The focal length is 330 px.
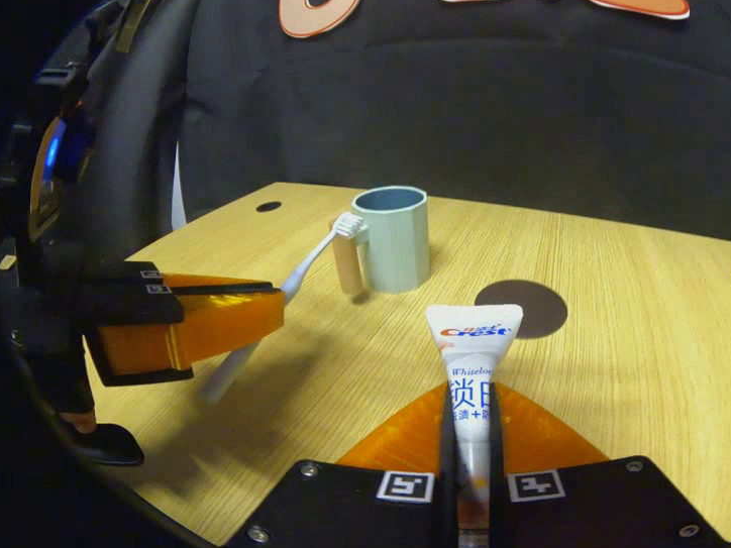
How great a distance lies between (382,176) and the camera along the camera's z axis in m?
0.586

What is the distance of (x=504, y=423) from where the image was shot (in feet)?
0.333

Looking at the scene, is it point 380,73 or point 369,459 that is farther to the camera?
point 380,73

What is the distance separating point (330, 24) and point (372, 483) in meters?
0.666

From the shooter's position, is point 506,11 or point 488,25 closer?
point 506,11

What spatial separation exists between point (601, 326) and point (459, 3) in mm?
499

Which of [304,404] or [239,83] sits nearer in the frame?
[304,404]

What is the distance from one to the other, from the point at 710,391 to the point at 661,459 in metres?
0.087

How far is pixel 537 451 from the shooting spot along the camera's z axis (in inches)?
3.10

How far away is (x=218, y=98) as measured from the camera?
64.5 centimetres

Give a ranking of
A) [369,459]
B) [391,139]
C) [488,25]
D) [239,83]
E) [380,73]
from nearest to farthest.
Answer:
[369,459] → [488,25] → [380,73] → [391,139] → [239,83]

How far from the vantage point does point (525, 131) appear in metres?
0.373

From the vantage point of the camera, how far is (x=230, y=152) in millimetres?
735

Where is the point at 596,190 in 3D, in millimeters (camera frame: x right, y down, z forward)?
(327, -138, 366)

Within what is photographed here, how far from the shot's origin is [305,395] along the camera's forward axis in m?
0.237

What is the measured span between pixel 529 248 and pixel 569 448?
0.325 metres

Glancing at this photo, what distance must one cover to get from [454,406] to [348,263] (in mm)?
192

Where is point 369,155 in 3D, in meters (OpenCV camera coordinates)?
(-0.004, -0.247, 0.573)

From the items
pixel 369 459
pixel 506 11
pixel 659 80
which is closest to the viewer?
pixel 369 459

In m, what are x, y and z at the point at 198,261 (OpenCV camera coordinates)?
(-0.268, -0.014, 0.461)

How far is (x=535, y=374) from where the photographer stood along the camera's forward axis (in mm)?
207

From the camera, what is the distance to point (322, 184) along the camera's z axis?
27.75 inches

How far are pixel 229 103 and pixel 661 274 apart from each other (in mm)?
933
